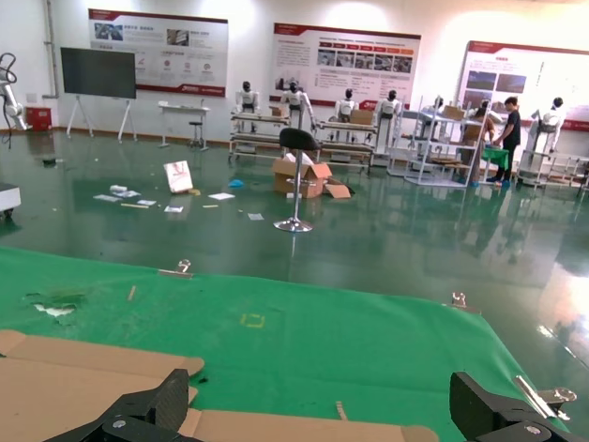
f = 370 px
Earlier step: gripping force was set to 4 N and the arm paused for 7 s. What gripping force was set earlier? 4 N
What's the spatial distance between the point at x=249, y=174 and the point near x=80, y=385? Around 12.3 feet
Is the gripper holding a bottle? No, the gripper isn't holding a bottle.
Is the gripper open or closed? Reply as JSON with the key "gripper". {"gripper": "open"}
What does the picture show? A large room with a glossy green floor, a table with a green cover and cardboard in front, and a stool, scattered litter, robots and wall posters beyond.
